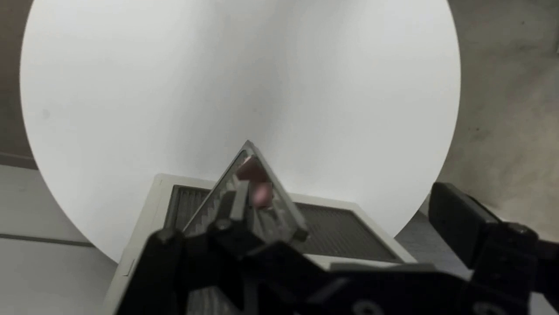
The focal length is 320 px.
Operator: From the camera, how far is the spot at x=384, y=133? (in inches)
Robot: 29 inches from the camera.
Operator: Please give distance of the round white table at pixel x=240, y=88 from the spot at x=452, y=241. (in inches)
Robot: Around 22 inches, point to point.
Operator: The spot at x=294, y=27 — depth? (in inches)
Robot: 25 inches or so.
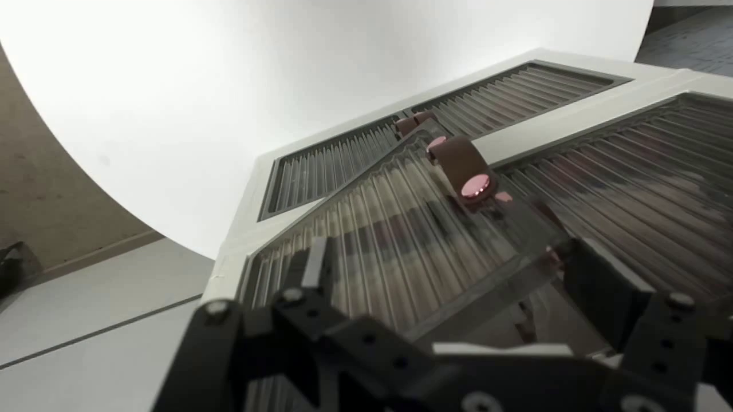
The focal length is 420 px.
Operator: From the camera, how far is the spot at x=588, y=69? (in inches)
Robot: 19 inches from the camera.
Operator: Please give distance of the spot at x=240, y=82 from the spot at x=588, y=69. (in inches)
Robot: Around 18 inches, point to point.
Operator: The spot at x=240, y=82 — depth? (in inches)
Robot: 24 inches or so.
